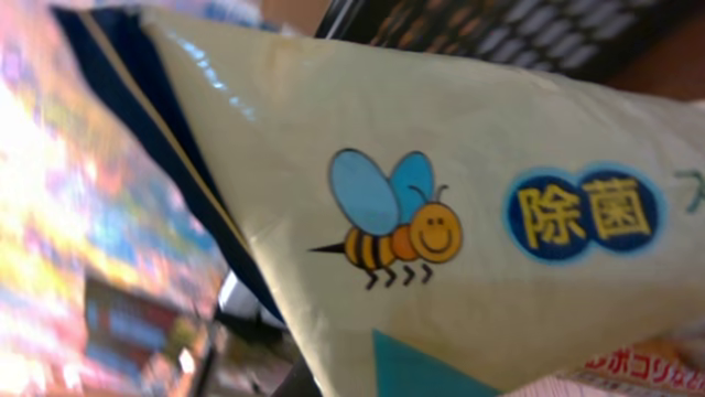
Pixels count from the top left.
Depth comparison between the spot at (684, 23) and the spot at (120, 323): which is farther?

The spot at (120, 323) is deeper.

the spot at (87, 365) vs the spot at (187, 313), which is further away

The spot at (87, 365) is more distant.

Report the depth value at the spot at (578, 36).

The spot at (578, 36) sits about 1.1 ft away.

